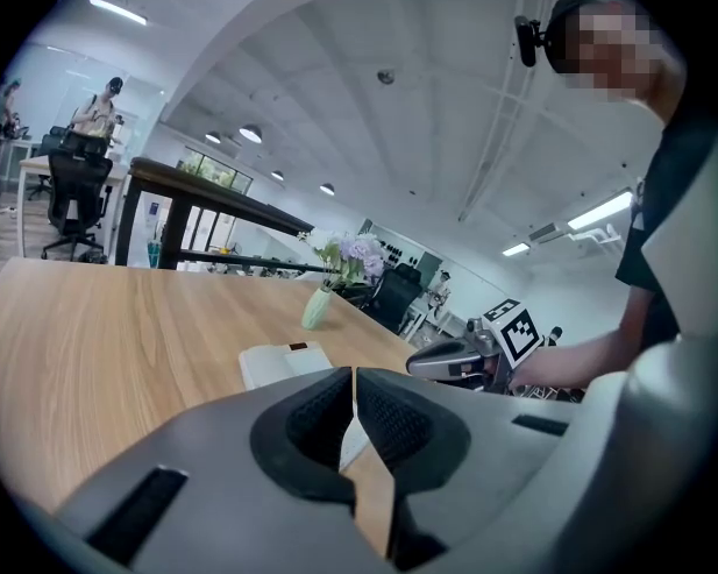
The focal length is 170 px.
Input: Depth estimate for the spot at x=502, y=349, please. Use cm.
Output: 19.4
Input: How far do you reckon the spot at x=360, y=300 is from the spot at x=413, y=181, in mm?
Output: 3980
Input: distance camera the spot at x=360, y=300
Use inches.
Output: 83.0
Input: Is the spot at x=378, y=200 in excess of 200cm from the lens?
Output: yes
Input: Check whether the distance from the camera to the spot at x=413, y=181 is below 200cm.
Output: no
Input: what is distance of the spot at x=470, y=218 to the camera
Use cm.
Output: 429.0
